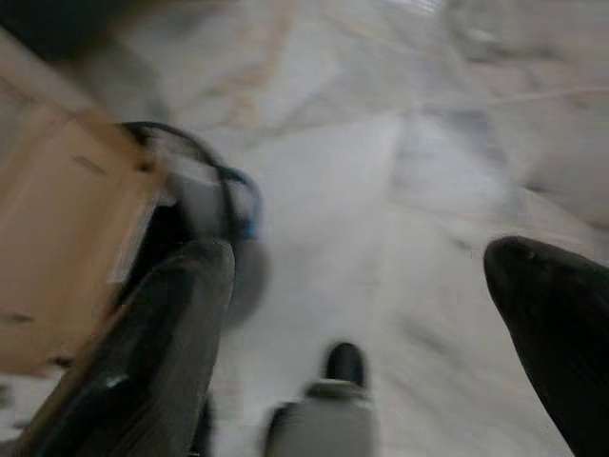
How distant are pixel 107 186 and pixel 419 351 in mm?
519

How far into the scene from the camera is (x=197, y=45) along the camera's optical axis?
859 mm

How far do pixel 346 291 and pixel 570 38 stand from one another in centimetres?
72.8

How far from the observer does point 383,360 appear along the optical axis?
626 millimetres

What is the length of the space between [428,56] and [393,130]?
19.1 cm

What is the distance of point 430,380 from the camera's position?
60.9cm

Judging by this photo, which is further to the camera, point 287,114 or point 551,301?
point 287,114

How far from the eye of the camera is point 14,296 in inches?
14.48

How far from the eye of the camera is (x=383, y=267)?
2.184 feet

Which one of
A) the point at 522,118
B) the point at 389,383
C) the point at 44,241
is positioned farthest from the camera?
the point at 522,118

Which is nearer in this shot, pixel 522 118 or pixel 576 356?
pixel 576 356

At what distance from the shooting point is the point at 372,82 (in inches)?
31.42

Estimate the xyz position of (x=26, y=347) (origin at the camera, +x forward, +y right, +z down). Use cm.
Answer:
(36.9, -26.5, 12.3)

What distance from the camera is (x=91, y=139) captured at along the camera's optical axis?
44.4cm

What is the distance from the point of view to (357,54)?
0.816 m

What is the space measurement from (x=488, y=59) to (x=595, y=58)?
228 mm

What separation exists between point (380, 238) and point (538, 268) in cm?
61.2

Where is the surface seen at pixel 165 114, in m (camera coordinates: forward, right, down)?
(0.830, -0.296, -0.226)

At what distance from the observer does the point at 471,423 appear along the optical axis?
586mm

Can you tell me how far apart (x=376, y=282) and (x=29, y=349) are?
1.595 feet

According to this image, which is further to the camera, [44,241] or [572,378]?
[44,241]

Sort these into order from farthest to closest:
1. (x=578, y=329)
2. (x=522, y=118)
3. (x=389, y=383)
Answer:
(x=522, y=118) > (x=389, y=383) > (x=578, y=329)

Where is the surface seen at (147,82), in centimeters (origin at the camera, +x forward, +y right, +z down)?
(85.1, -34.1, -30.3)
